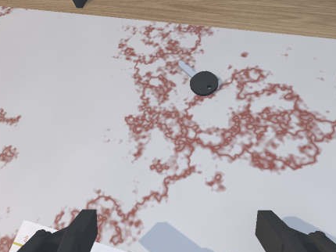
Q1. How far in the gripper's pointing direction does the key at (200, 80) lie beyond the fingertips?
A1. About 0.087 meters

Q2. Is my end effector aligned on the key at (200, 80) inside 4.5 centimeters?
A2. Nope

